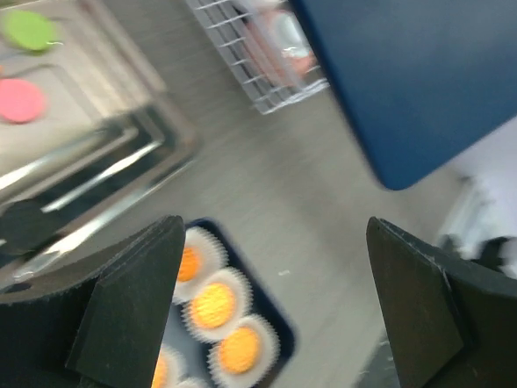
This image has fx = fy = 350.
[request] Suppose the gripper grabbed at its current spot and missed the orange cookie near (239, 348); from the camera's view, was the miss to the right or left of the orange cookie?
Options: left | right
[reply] right
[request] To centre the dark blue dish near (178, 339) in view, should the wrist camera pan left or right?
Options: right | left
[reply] left
